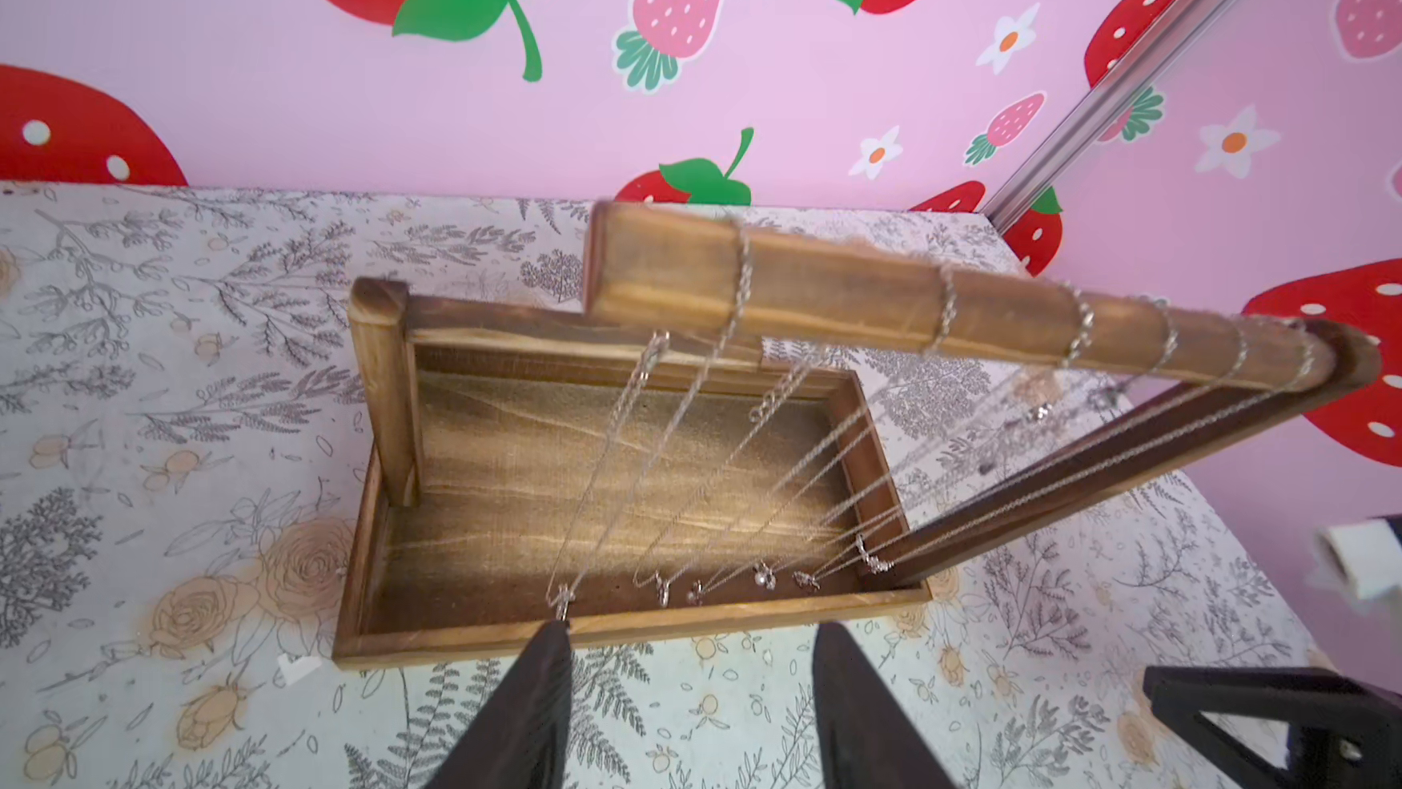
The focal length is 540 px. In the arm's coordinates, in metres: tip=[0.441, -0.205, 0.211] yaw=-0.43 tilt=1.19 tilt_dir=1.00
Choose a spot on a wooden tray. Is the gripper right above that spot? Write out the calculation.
Wooden tray: pixel (512, 374)
Going straight down, the gripper lands at: (557, 745)
Error right in the image ≈ -0.057 m
Error up in the image ≈ 0.166 m
Image right, in the arm's axes = (cos(yaw), sin(yaw)) = (cos(-0.43), sin(-0.43)) = (0.909, -0.417)
Image up, in the arm's axes = (-sin(yaw), cos(yaw)) = (0.417, 0.909)
Move = error right · image right + error up · image up = -0.057 · (0.909, -0.417) + 0.166 · (0.417, 0.909) = (0.017, 0.175) m
Target = tip + move = (0.441, -0.205) + (0.017, 0.175) = (0.458, -0.030) m
Distance to move = √(0.017² + 0.175²) = 0.176 m
Lined up (within 0.02 m)? 0.176 ≥ 0.02, so no
